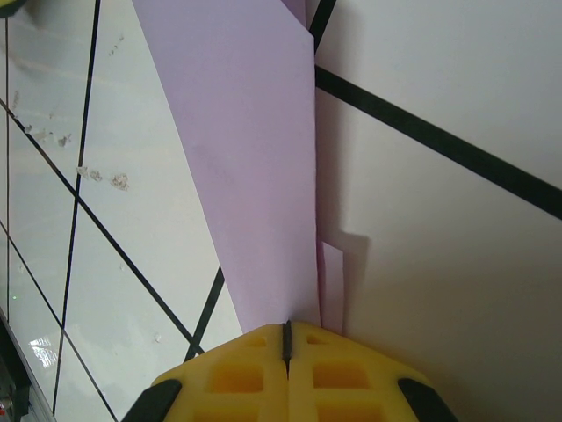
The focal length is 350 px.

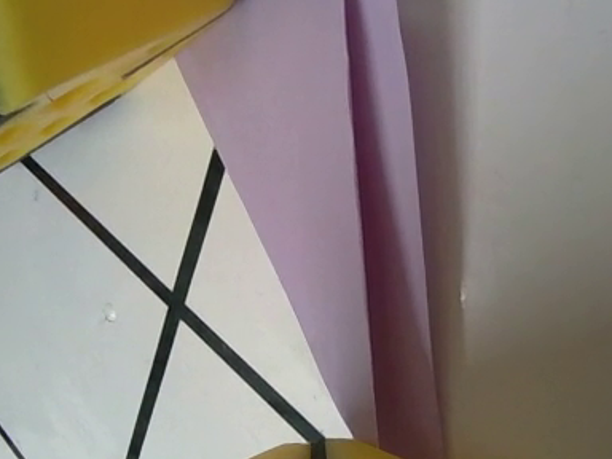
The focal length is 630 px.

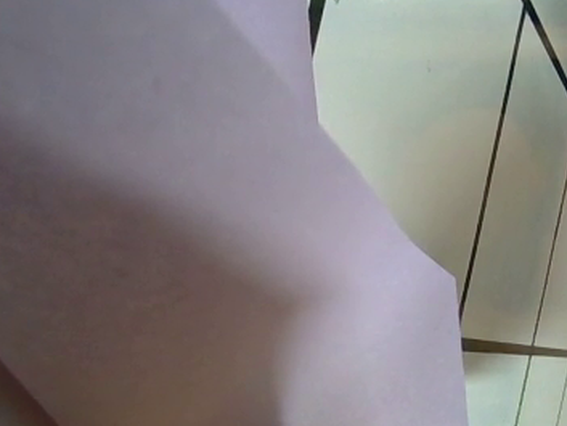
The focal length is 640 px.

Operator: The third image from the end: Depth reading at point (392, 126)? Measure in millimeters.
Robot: 69
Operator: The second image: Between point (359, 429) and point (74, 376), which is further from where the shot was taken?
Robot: point (74, 376)
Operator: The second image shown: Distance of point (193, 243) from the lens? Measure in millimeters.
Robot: 120
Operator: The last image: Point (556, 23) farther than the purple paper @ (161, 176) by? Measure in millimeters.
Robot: 139
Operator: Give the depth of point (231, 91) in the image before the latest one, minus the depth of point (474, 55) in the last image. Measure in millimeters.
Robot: -53
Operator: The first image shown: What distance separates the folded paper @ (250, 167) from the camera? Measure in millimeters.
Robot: 90
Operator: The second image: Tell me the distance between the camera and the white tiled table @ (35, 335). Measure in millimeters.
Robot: 171
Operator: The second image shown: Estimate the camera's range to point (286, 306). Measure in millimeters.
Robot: 109
